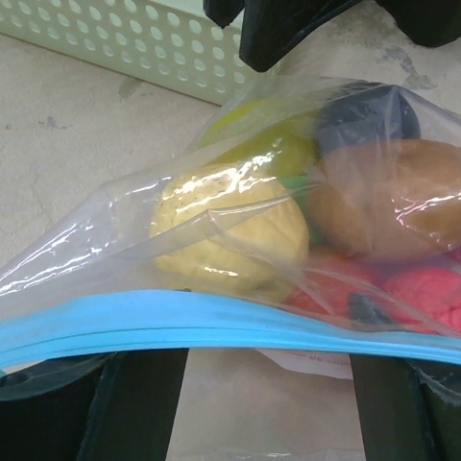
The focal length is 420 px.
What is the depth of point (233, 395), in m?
0.232
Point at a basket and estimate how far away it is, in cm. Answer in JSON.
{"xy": [150, 38], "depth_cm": 27.9}
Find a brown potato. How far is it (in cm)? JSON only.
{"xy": [396, 204], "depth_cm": 18.1}
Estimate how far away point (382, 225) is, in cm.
18.1
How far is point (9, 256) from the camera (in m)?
0.250
